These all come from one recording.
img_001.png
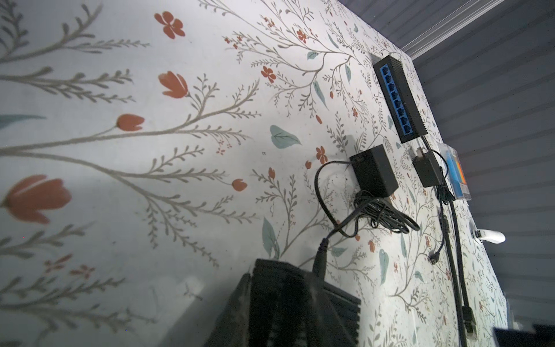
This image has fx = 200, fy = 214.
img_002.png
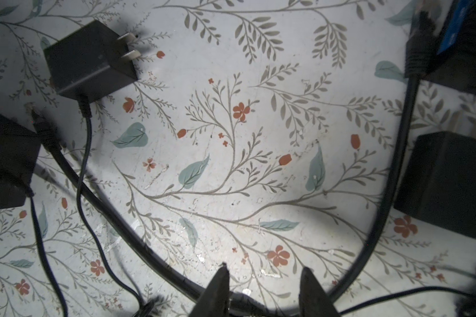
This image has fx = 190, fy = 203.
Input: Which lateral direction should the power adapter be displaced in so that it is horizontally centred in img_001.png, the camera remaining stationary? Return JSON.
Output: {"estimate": "left"}
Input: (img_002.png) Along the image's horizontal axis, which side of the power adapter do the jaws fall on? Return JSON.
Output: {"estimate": "left"}
